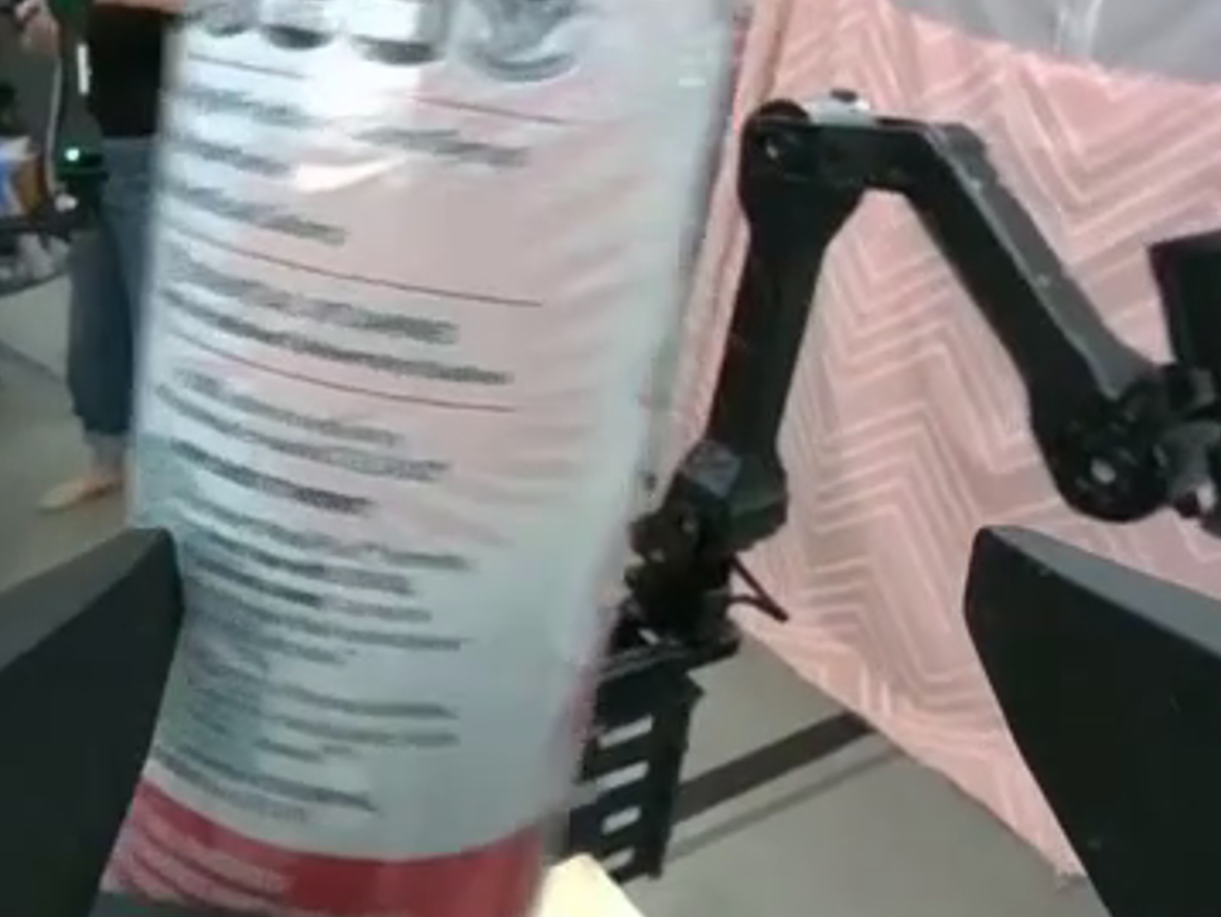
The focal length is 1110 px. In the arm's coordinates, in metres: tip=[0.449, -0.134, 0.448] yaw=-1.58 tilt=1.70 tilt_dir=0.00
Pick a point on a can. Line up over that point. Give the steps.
Can: at (431, 346)
Where the gripper would land: (574, 580)
Error right in the image ≈ -0.015 m
Error up in the image ≈ -0.002 m
Image right, in the arm's axes = (cos(yaw), sin(yaw)) = (cos(-1.58), sin(-1.58)) = (-0.009, -1.000)
Image up, in the arm's axes = (-sin(yaw), cos(yaw)) = (1.000, -0.009)
Move = error right × image right + error up × image up = -0.015 × (-0.009, -1.000) + (-0.002) × (1.000, -0.009) = (-0.002, 0.015) m
Goal = tip + move = (0.449, -0.134) + (-0.002, 0.015) = (0.447, -0.119) m
Distance to move = √((-0.002)² + 0.015²) = 0.015 m
Lined up already (within 0.02 m)? 0.015 < 0.02, so yes
